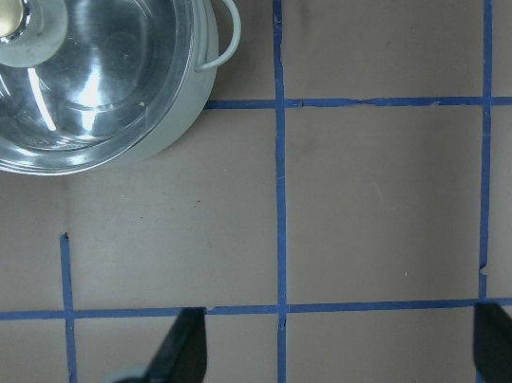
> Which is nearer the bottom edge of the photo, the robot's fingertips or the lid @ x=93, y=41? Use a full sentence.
The robot's fingertips are nearer the bottom of the photo than the lid @ x=93, y=41.
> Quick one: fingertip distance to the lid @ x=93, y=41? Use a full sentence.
The distance from the fingertips to the lid @ x=93, y=41 is 34.4 centimeters.
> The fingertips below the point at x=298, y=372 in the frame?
No.
